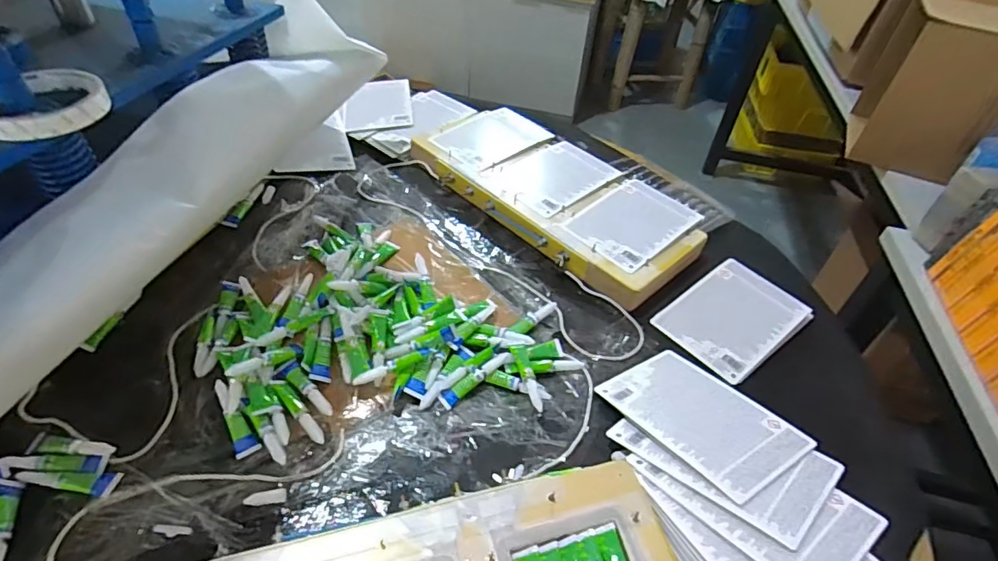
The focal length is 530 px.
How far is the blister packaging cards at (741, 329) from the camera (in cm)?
63.3
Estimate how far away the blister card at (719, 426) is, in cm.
50.7
